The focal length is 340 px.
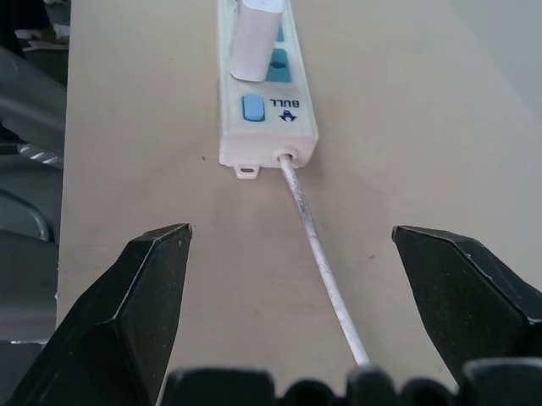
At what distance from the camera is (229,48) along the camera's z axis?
221mm

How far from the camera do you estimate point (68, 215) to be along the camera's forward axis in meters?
0.181

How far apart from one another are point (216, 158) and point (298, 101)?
0.065m

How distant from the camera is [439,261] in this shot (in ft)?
0.256

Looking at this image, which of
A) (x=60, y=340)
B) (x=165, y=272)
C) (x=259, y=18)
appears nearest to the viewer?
(x=60, y=340)

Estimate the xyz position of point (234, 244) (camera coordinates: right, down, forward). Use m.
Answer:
(-0.019, 0.024, 0.192)

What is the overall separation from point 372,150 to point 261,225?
0.368 feet

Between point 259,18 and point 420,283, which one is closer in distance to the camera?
point 420,283

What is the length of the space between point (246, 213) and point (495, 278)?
15.3 cm

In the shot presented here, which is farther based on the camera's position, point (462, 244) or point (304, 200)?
point (304, 200)

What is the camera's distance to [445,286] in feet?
0.252

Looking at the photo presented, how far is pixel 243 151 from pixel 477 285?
5.69 inches

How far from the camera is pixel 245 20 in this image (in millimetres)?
173

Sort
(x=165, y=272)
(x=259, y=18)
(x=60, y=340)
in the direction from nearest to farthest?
(x=60, y=340), (x=165, y=272), (x=259, y=18)

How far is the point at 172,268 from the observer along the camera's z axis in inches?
3.37

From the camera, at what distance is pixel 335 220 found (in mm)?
215

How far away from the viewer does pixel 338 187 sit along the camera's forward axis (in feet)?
0.756

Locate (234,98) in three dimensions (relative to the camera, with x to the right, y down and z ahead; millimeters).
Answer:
(-19, -61, 194)

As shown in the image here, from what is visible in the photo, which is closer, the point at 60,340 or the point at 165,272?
the point at 60,340

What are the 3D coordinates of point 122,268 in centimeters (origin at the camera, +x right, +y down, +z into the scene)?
(-2.9, 1.3, 6.7)

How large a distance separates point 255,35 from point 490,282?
164 mm

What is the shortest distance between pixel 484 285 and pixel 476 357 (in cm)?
1.6

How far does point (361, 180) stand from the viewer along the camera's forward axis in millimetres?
238
